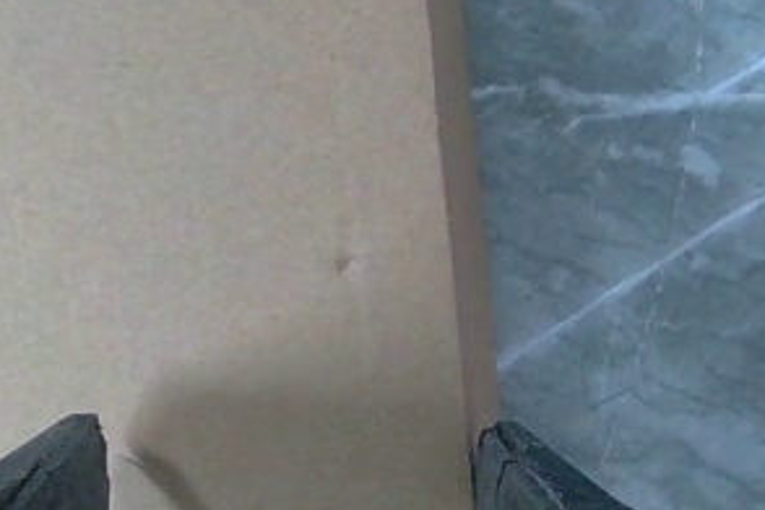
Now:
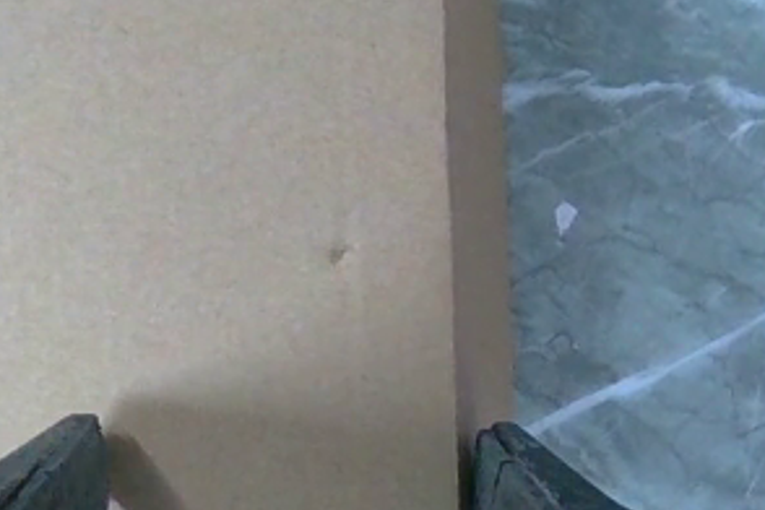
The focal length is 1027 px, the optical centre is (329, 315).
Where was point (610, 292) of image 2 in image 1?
hidden
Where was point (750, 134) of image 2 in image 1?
[580, 128]
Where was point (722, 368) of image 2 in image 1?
[570, 346]
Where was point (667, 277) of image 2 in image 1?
[515, 264]
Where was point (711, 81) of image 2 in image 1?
[542, 82]
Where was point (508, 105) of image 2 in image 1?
hidden
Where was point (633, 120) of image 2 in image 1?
[475, 122]
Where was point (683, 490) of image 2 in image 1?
hidden
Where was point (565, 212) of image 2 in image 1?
hidden
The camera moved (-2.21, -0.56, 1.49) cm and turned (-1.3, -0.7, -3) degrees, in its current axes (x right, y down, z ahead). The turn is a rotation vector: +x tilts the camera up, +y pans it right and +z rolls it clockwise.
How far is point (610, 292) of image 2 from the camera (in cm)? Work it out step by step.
In image 1: hidden, so can't triangulate
Depth by eye ≈ 19.2 cm
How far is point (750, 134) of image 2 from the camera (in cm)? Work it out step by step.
In image 1: (580, 128)
Lens distortion: small
Corrected for the turn = (580, 128) rotated by (1.3, 0.7, 3) degrees = (605, 117)
Parallax in x = 605 - 750 = -145 px
Pixels from centre = 605 - 329 = 276 px
Depth = (focal length * move right - pixels from centre * move ahead) / parallax = (1027 * (-2.21) - 276 * 1.49) / (-145) = (-2269.67 - 411.24) / (-145) = -2680.91 / (-145) = 18.5 cm
